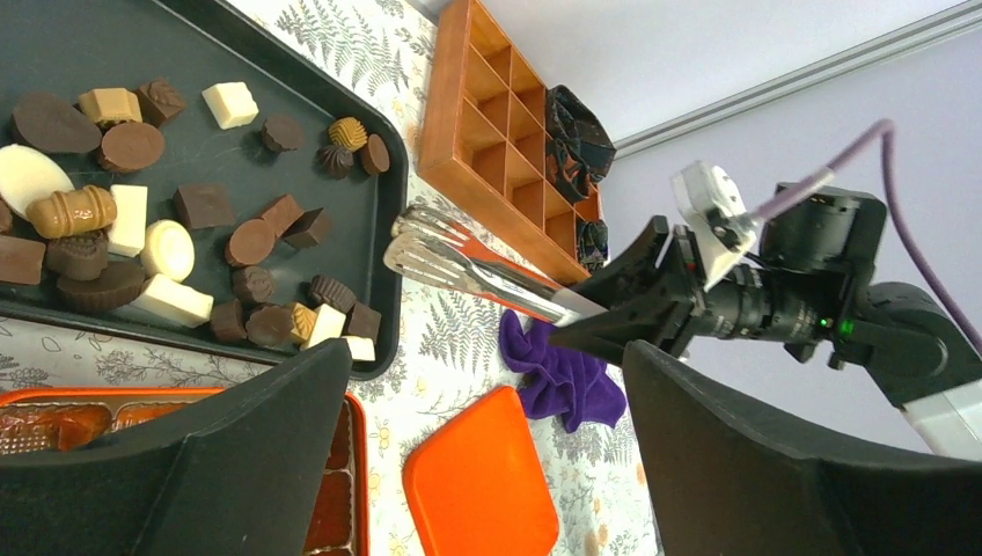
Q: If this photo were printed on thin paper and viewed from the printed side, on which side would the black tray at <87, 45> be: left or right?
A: left
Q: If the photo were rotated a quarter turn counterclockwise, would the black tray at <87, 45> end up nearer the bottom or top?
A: bottom
